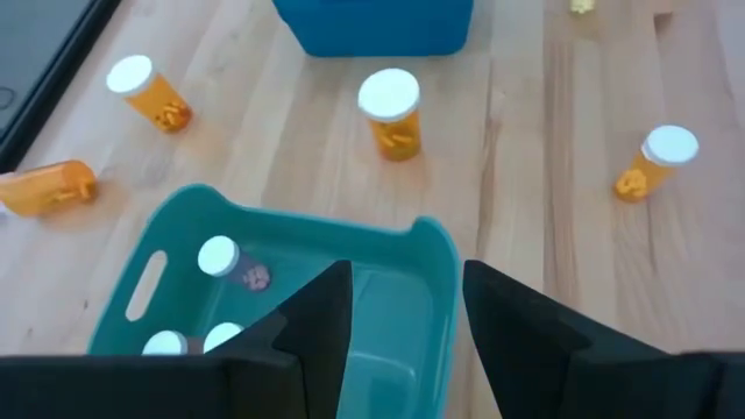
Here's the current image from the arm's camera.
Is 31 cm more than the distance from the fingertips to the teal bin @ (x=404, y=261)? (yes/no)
Yes
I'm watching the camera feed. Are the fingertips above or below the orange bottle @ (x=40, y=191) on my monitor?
Below
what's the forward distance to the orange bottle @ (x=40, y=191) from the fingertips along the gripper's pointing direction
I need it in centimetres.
23.1
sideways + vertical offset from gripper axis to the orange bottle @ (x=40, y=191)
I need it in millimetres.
left: 319 / down: 43
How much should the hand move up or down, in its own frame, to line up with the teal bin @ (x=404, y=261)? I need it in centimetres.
down: 6.9
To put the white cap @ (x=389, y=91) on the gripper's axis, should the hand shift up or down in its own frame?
up
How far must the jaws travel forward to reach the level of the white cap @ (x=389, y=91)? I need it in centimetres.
19.0
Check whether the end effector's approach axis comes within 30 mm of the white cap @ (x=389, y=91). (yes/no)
No
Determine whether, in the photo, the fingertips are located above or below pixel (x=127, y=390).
Above
